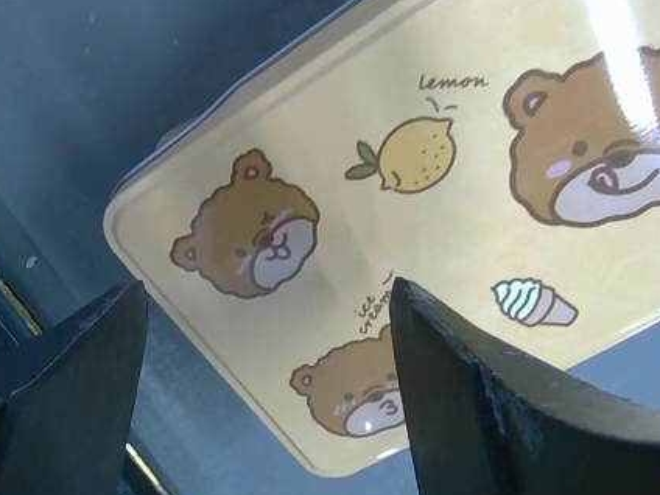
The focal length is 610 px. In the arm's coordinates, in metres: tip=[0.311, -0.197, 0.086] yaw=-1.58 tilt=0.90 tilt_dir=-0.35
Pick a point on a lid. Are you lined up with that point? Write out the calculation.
Lid: at (500, 136)
Going straight down, the gripper lands at: (248, 290)
Error right in the image ≈ 0.052 m
Error up in the image ≈ 0.038 m
Image right, in the arm's axes = (cos(yaw), sin(yaw)) = (cos(-1.58), sin(-1.58)) = (-0.009, -1.000)
Image up, in the arm's axes = (-sin(yaw), cos(yaw)) = (1.000, -0.009)
Move = error right * image right + error up * image up = 0.052 * (-0.009, -1.000) + 0.038 * (1.000, -0.009) = (0.038, -0.052) m
New position = tip + move = (0.311, -0.197) + (0.038, -0.052) = (0.349, -0.249) m
Distance to move = sqrt(0.038^2 + (-0.052)^2) = 0.064 m
Lined up (within 0.02 m)? 0.064 >= 0.02, so no
